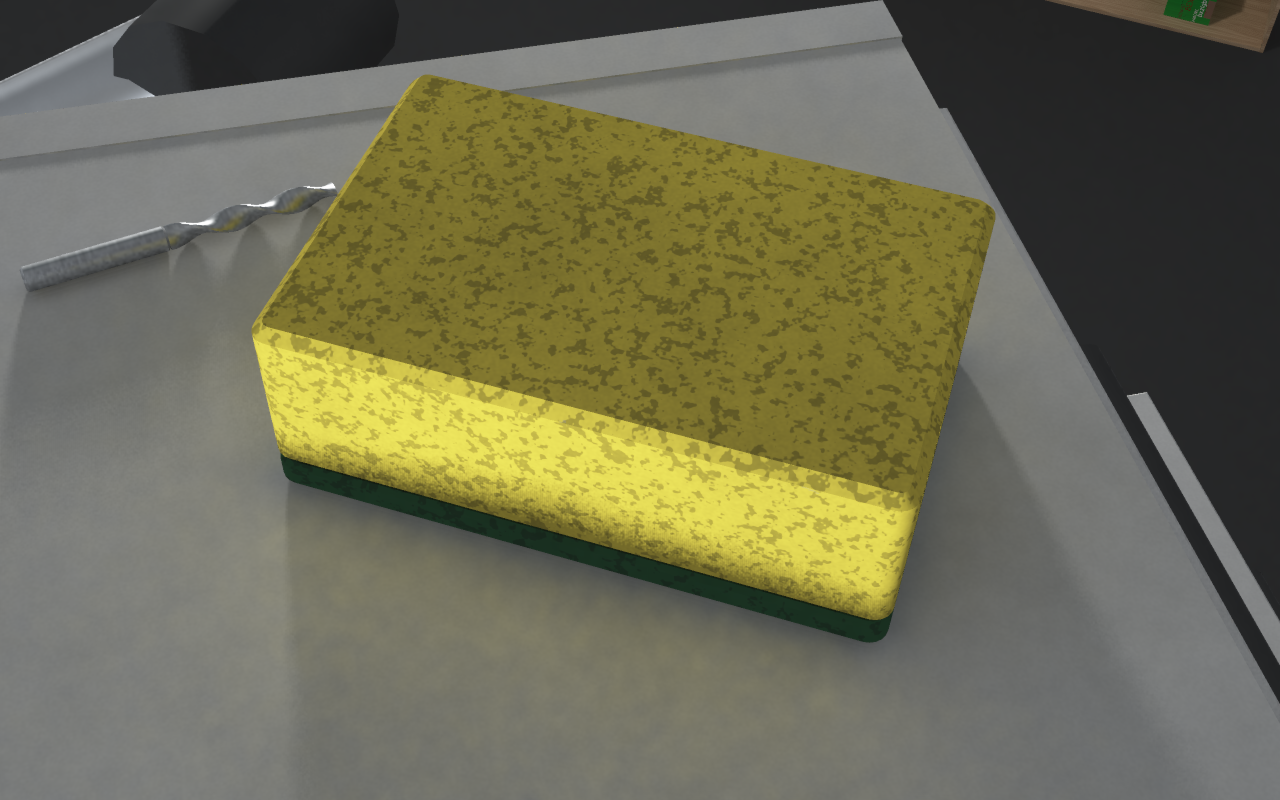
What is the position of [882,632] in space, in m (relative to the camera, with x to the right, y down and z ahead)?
(0.041, 0.039, 0.276)

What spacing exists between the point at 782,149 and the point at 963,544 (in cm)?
10.8

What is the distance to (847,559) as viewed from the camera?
262mm

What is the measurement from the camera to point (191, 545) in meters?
0.288

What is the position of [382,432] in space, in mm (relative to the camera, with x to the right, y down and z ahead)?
(-43, 5, 276)

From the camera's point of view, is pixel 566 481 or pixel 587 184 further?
pixel 587 184

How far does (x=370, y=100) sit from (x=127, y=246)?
6.7cm

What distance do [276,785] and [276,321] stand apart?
7.4cm

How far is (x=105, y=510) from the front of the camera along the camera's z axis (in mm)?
293

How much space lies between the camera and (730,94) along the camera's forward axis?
372 millimetres

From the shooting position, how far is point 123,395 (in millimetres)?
310

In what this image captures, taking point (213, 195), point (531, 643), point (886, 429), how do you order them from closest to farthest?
point (886, 429) → point (531, 643) → point (213, 195)

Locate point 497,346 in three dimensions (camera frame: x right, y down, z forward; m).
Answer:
(-0.023, -0.009, 0.266)

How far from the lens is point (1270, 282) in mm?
2072

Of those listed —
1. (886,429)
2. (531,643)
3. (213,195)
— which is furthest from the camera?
(213,195)

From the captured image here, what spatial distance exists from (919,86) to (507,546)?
156 mm

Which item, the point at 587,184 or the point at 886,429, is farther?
the point at 587,184

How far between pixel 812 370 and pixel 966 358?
0.220 feet

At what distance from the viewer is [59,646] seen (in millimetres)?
275

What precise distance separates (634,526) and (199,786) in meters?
0.080

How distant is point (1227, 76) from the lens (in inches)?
92.06

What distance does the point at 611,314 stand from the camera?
0.891 ft

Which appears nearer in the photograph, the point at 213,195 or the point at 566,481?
the point at 566,481
